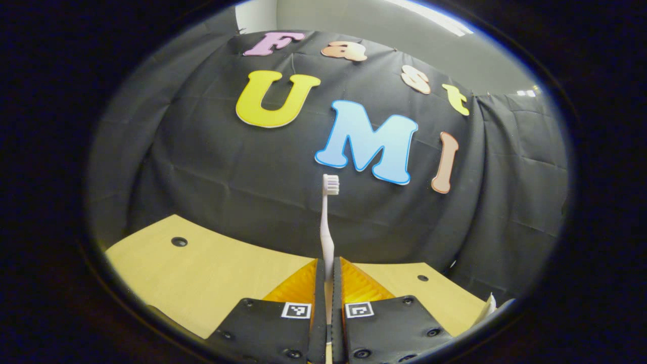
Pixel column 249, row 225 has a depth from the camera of 50.0 cm.
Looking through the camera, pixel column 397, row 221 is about 57.0 cm away.
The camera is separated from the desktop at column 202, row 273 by 25.3 cm.
